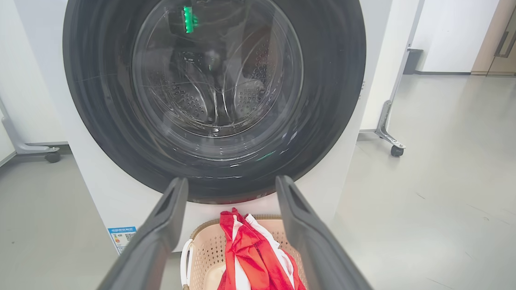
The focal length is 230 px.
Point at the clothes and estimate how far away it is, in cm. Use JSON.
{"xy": [251, 268], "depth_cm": 40.4}
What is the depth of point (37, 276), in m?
0.467
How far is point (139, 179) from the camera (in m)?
0.436
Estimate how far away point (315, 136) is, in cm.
41.8
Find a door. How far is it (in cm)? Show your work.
Location: (89, 96)
Edges: (70, 92), (358, 92)
Apparent size = 358 - 70 = 288 px
Physical size ≈ 47.5 cm
Distance from the camera = focal length × physical size / apparent size = 230 × 47.5 / 288 = 37.9 cm
